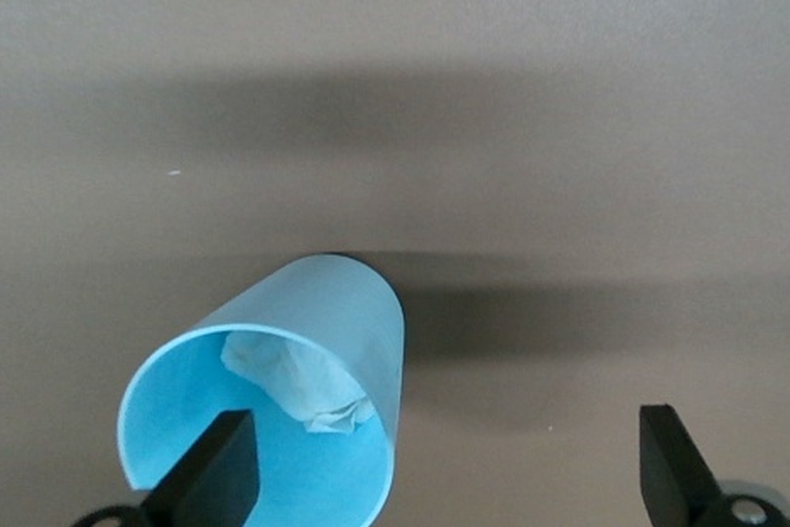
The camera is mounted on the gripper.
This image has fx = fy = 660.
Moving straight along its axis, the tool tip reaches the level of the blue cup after 4.4 cm.
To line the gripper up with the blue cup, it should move 4.3 cm to the left and 4.4 cm down.
